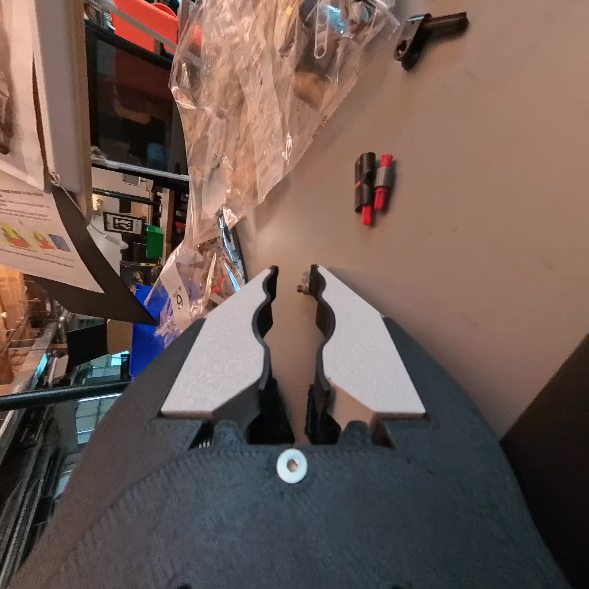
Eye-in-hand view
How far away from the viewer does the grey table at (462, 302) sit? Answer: Depth: 8.7cm.
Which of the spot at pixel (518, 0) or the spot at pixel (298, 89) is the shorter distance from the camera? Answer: The spot at pixel (518, 0) is the nearer one.
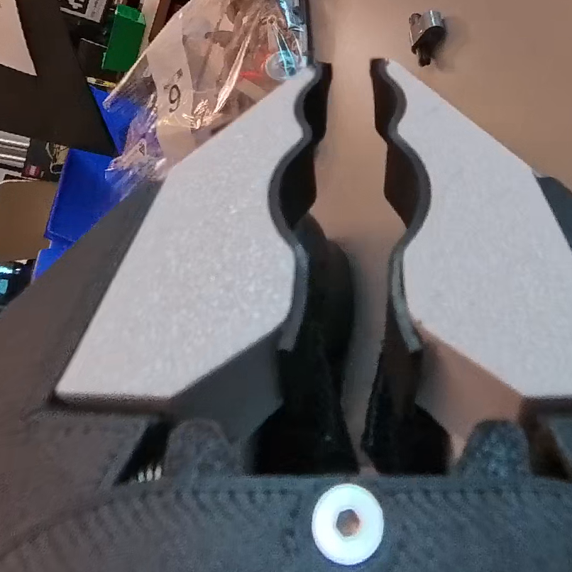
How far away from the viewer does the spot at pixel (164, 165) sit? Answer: Depth: 38.0cm.
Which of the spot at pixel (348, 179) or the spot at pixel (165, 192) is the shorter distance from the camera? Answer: The spot at pixel (165, 192) is the nearer one.
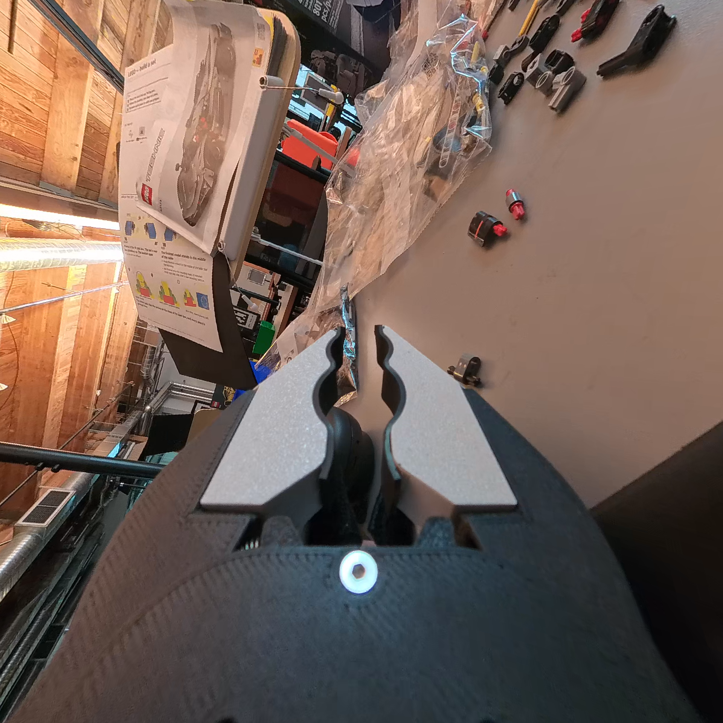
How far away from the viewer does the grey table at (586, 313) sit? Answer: Depth: 11.4cm.
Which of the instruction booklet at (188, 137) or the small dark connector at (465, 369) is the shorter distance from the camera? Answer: The small dark connector is the nearer one.
